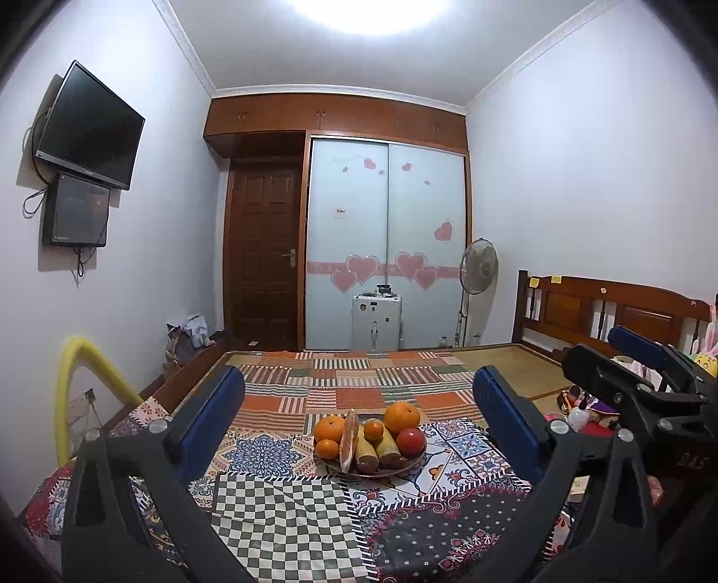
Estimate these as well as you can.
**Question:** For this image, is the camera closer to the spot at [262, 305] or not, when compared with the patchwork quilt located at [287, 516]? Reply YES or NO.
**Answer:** NO.

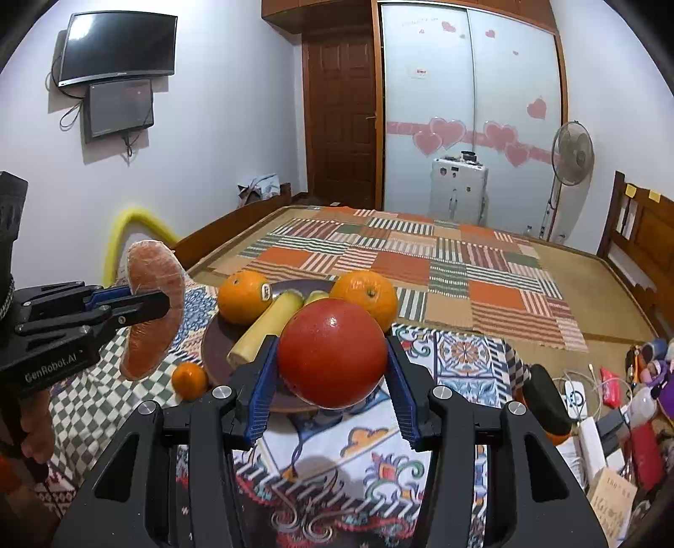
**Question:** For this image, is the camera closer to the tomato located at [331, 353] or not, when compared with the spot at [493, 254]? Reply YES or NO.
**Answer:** YES.

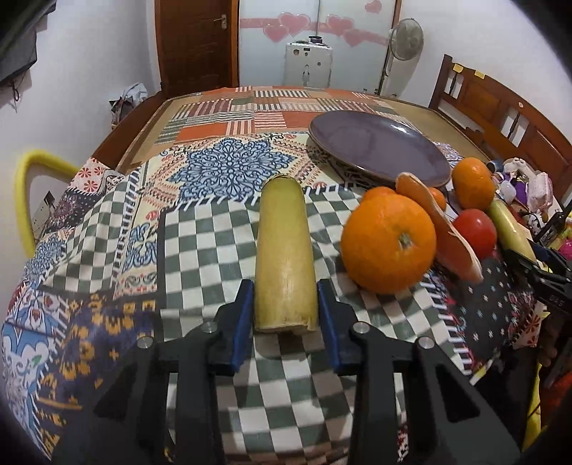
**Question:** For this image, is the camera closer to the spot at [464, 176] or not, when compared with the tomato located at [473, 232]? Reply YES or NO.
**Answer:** NO.

